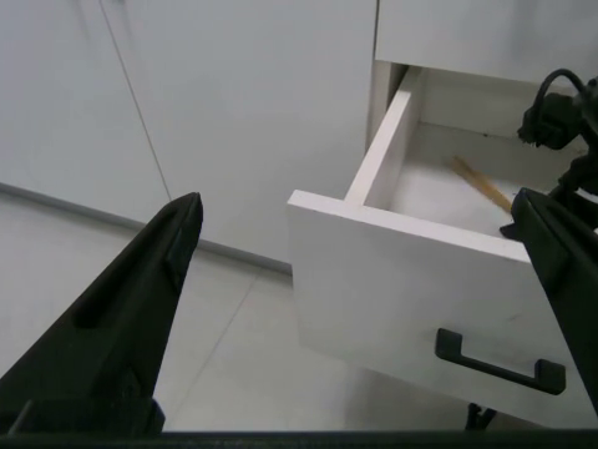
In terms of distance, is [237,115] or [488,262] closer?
[488,262]

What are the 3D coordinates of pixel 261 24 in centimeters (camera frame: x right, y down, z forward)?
(-4.5, -24.5, 50.4)

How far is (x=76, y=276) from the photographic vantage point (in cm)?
91.6

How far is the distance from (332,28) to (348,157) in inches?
6.83

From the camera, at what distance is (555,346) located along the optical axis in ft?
0.974

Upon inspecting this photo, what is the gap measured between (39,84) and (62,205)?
1.302ft

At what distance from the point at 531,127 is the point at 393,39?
19.8 cm

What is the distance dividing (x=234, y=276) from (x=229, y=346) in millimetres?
160

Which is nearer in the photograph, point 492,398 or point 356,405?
point 492,398

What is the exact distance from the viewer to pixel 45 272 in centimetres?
92.7

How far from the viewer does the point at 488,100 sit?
0.608 m

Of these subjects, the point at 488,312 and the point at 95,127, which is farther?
the point at 95,127

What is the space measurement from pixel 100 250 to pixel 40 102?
0.341 m

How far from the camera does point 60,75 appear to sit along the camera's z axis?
0.695 meters

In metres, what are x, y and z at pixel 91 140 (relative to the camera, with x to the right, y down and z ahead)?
(-0.375, -0.153, 0.770)

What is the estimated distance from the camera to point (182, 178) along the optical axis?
0.741m

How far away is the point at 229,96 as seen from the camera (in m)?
0.590

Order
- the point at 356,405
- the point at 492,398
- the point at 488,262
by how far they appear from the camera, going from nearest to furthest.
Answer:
the point at 488,262
the point at 492,398
the point at 356,405

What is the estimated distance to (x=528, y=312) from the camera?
28.6 centimetres

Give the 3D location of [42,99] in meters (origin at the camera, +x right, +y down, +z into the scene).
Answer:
(-0.446, -0.219, 0.748)

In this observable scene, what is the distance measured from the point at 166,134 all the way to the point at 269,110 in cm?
20.7

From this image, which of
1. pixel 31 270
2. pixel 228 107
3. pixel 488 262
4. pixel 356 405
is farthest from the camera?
pixel 31 270

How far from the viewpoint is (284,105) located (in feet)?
1.852
